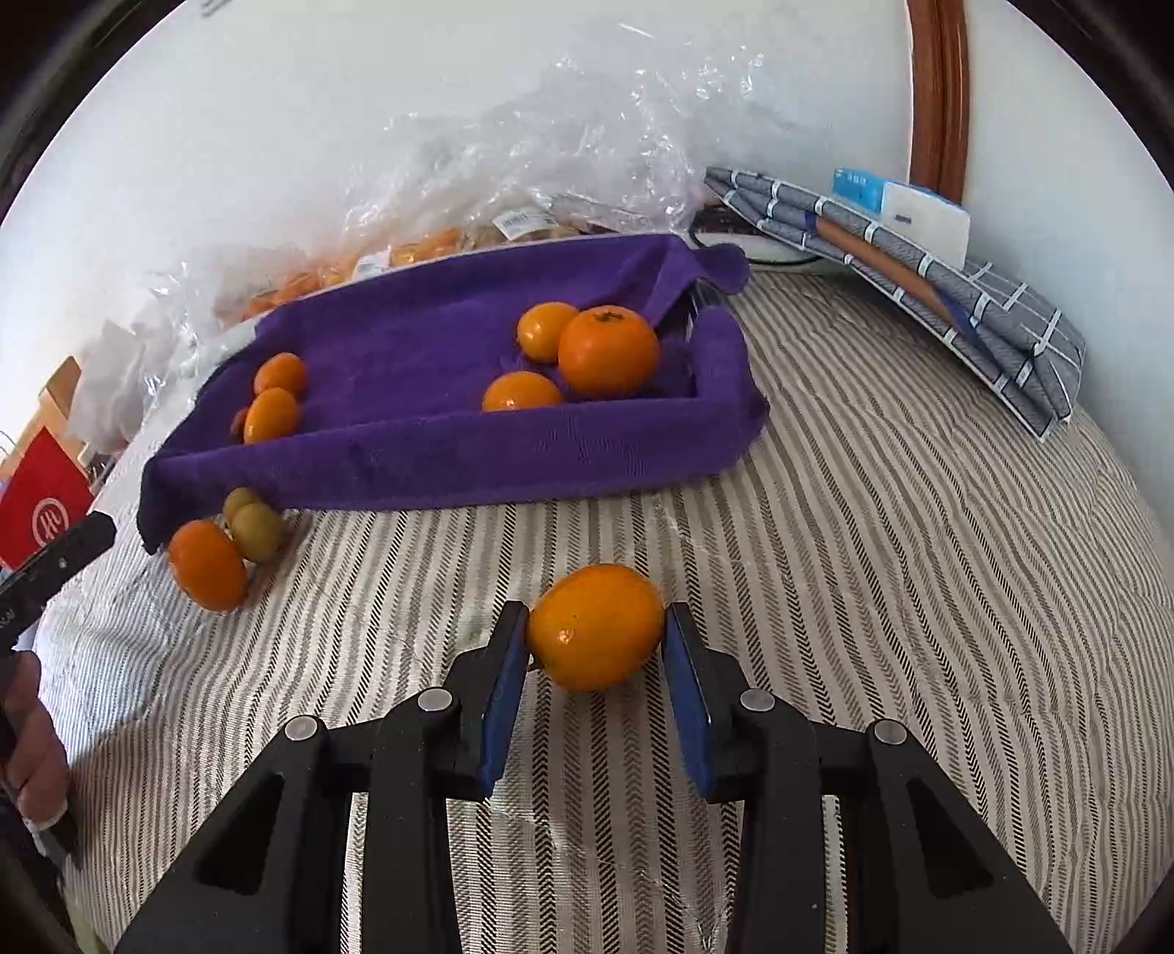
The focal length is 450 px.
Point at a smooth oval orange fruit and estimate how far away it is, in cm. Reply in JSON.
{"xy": [596, 624], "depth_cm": 10.4}
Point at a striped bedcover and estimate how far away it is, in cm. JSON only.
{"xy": [899, 555], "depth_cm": 13.7}
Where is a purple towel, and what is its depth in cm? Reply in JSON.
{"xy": [401, 352], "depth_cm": 26.4}
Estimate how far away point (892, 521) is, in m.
0.146
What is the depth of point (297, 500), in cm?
18.0
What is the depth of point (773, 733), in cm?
6.7
